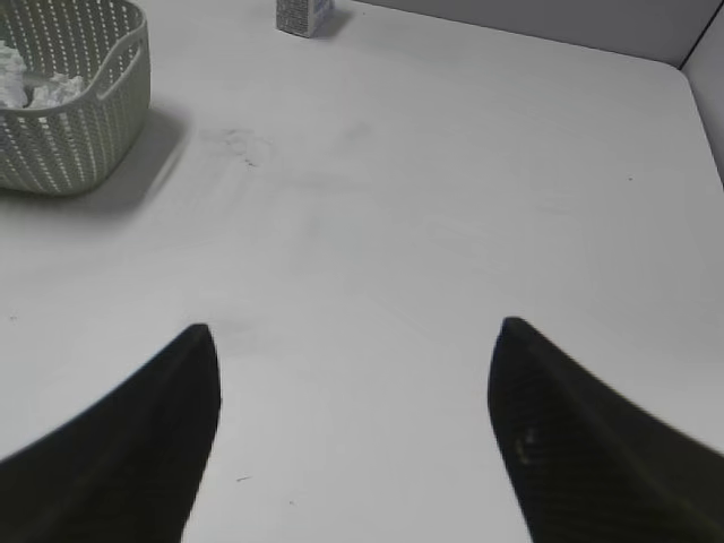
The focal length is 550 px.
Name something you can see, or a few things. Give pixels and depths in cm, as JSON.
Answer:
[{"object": "basket", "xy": [67, 112], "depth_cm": 34.2}]

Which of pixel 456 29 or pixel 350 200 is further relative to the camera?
pixel 456 29

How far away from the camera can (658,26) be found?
582 millimetres

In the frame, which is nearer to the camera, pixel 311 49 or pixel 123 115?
pixel 123 115

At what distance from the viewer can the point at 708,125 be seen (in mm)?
560

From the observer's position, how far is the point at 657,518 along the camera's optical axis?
0.198 feet

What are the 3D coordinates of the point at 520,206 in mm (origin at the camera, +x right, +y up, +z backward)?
(126, 36, -449)

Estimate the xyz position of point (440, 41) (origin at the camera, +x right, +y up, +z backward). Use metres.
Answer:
(0.080, 0.222, -0.589)

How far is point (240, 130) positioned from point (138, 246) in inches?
5.55

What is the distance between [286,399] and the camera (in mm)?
331

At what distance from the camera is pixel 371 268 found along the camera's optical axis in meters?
0.397

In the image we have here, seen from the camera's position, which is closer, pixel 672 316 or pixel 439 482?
pixel 439 482

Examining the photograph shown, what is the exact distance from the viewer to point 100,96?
36.6 centimetres

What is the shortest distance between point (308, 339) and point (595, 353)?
0.190 metres

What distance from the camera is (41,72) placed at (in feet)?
1.523

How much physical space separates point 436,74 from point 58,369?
41.6 centimetres

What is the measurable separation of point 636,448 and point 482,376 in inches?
11.32

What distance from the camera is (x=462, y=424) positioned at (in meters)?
0.331
